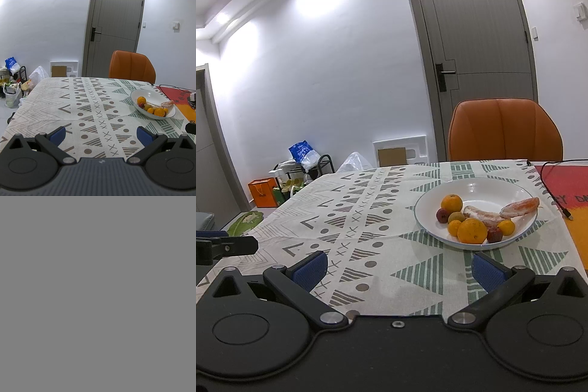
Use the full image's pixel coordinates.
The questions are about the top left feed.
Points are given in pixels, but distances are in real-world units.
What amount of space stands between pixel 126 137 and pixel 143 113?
0.410 ft

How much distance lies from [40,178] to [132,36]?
2022 mm

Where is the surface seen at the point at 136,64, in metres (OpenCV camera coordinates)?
(0.350, -0.302, 0.943)

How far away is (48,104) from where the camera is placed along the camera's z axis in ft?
1.253

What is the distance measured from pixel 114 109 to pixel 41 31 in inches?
67.24

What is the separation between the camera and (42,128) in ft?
0.927

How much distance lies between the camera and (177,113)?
41.8 centimetres

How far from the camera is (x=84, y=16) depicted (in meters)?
1.363

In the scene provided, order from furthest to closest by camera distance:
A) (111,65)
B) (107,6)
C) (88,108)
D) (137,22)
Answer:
(137,22) → (107,6) → (111,65) → (88,108)

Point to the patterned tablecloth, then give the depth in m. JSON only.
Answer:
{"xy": [87, 105], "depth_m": 0.397}

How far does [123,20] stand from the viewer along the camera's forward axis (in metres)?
1.474

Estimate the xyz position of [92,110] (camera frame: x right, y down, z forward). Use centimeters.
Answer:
(-1.9, 4.4, 38.6)

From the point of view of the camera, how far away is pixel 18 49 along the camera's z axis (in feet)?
4.551

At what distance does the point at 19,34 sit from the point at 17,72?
637mm

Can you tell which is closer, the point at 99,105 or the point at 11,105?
the point at 99,105

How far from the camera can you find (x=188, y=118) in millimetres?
411

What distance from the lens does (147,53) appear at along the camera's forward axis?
1.458 metres

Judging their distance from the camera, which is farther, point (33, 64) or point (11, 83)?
point (33, 64)
